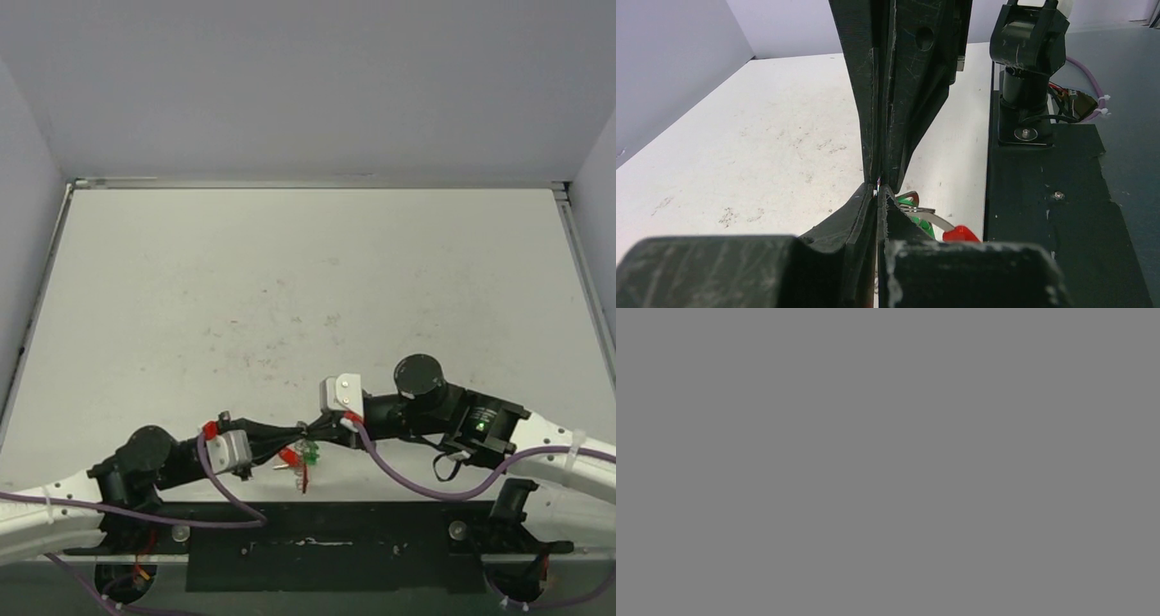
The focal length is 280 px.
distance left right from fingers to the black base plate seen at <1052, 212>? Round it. 19 cm to the right
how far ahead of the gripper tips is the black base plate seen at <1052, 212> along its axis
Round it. 7 cm
